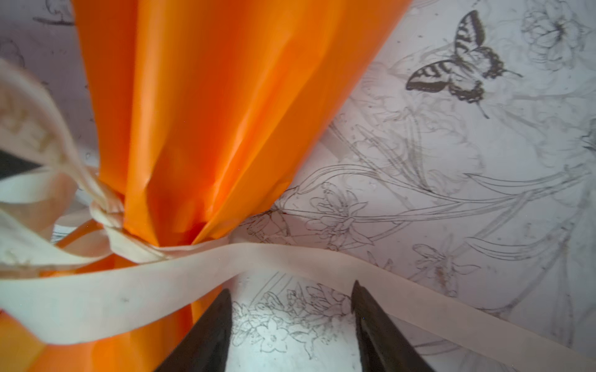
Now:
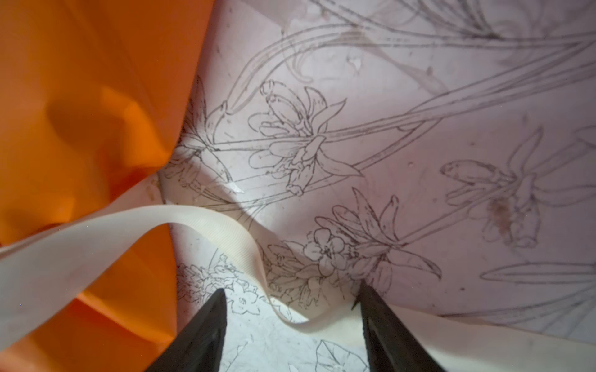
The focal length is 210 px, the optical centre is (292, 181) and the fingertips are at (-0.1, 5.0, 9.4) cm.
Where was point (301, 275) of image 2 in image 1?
[327, 313]
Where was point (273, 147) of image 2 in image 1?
[323, 218]
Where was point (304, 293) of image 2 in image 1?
[327, 329]
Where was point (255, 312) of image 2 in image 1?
[282, 349]
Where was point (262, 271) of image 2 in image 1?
[297, 308]
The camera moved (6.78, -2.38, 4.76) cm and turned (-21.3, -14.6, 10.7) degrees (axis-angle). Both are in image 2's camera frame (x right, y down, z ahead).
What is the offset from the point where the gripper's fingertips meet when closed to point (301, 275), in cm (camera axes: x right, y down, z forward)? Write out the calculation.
Same point in image 1: (327, 313)
Lens distortion: small
Corrected for the turn = (327, 313) rotated by (21.3, 14.6, -10.7) degrees = (393, 215)
Disparity in x = 393 − 301 = 92 px
Pixels from centre = 393 − 292 = 101 px
Depth = (focal length × move right − pixels from centre × move ahead) / disparity = (210 × 6.78 − 101 × 4.76) / 92 = (1423.8 − 480.76) / 92 = 943.04 / 92 = 10.3 cm
Right of the camera ≈ 0.4 cm
Down from the camera ≈ 4.3 cm
Offset = (right, down, depth) − fingertips = (0.4, 4.3, 10.3) − (-0.1, 5.0, 9.4) = (0.5, -0.7, 0.9) cm
Between the fingers? maybe
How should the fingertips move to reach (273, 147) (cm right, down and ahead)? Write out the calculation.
Same point in image 1: (323, 218)
Lens distortion: small
Corrected for the turn = (323, 218) rotated by (21.3, 14.6, -10.7) degrees = (381, 126)
Disparity in x = 381 − 273 = 108 px
Pixels from centre = 381 − 292 = 89 px
Depth = (focal length × move right − pixels from centre × move ahead) / disparity = (210 × 6.78 − 89 × 4.76) / 108 = (1423.8 − 423.64) / 108 = 1000.16 / 108 = 9.3 cm
Right of the camera = (x − centre x) × depth / focal length = (273 − 292) × 9.3 / 210 = -0.8 cm
Down from the camera = (y − centre y) × depth / focal length = (147 − 181) × 9.3 / 210 = -1.5 cm
Offset = (right, down, depth) − fingertips = (-0.8, -1.5, 9.3) − (-0.1, 5.0, 9.4) = (-0.7, -6.5, -0.1) cm
Between the fingers? no
